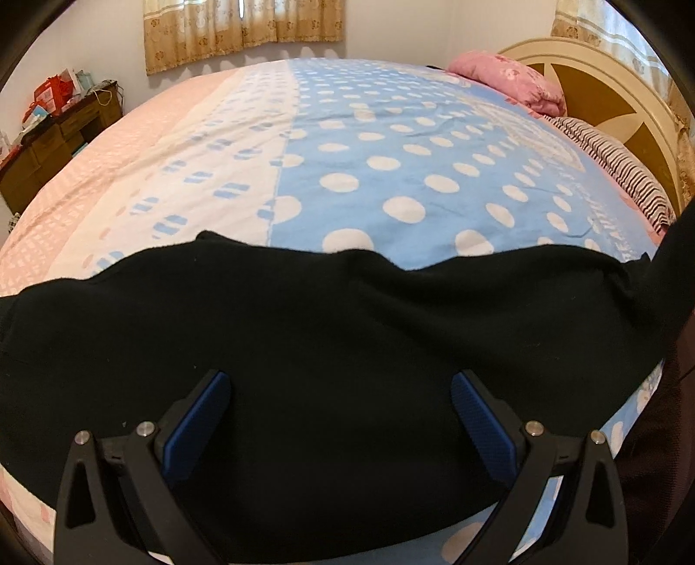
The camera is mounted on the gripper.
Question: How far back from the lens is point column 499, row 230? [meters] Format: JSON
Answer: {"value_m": 0.177}

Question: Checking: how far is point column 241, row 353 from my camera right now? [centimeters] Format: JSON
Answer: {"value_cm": 11.0}

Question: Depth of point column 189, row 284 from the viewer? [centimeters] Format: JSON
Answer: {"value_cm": 11.8}

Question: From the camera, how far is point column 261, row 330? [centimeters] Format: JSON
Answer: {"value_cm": 11.5}

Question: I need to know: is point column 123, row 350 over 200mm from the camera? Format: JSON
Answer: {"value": false}

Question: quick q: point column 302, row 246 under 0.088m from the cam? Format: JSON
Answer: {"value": false}

